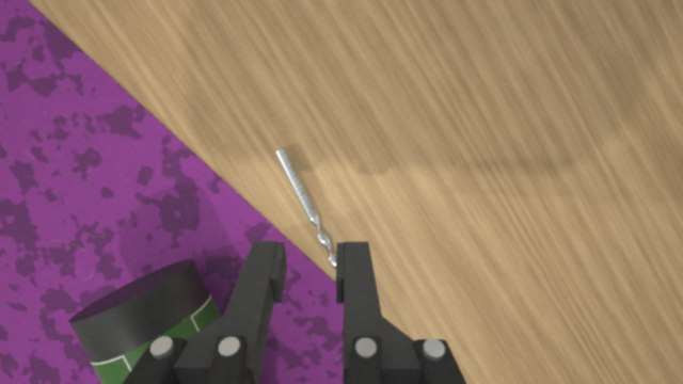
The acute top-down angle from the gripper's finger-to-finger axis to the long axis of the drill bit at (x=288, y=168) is 64 degrees.
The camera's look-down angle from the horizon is 80 degrees.
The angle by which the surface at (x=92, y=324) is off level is 6 degrees.
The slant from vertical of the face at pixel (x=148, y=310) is 52 degrees.
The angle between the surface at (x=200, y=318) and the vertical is 14 degrees.
